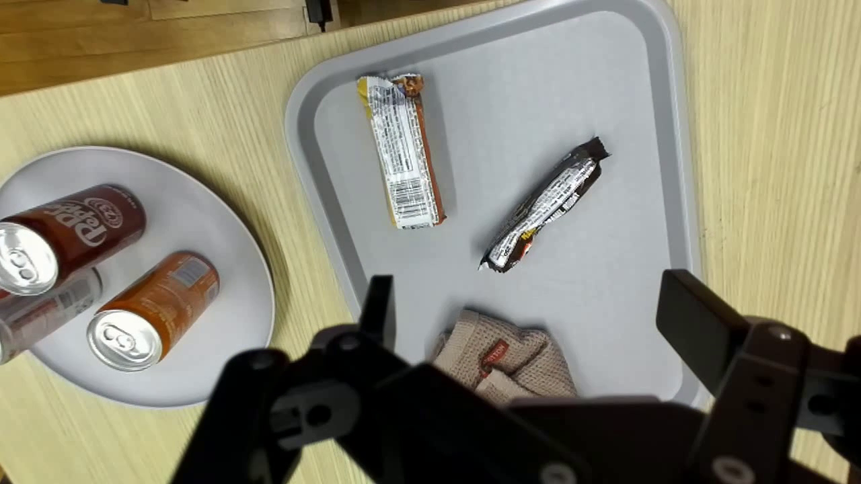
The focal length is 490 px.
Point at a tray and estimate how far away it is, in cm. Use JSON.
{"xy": [481, 169], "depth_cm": 40.7}
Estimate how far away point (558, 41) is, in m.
0.37
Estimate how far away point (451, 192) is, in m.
0.41
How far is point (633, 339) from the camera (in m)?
0.46
